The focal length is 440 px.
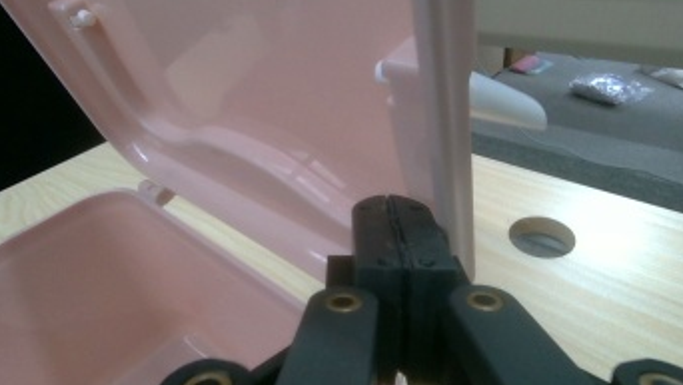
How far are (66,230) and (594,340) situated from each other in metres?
0.313

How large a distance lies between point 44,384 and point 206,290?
112 mm

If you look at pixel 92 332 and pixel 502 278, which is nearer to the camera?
pixel 92 332

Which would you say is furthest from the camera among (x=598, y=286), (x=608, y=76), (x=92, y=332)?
(x=608, y=76)

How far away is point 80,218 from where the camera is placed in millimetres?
236

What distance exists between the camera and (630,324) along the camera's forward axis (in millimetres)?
268

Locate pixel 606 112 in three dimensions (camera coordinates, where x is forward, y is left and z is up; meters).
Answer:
(1.506, -0.928, 0.280)

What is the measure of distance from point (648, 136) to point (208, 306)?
154.1cm

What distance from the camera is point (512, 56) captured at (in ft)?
6.395

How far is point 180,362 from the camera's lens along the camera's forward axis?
0.969 ft

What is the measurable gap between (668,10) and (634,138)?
0.445m

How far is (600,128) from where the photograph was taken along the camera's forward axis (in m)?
1.441

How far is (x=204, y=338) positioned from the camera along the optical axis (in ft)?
0.974

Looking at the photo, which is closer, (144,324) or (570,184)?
(144,324)

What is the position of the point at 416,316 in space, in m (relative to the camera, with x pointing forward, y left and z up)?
(0.077, -0.013, -0.022)

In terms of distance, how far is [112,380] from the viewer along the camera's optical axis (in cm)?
28.2

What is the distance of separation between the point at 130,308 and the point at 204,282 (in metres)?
0.077

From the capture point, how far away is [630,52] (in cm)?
113.8

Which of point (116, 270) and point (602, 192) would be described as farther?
point (602, 192)

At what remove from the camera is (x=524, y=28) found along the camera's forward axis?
50.56 inches

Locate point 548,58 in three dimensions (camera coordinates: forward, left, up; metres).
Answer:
(1.940, -0.929, 0.601)

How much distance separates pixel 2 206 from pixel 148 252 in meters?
0.364

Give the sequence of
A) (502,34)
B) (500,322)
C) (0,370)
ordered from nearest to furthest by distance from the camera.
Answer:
(500,322) → (0,370) → (502,34)
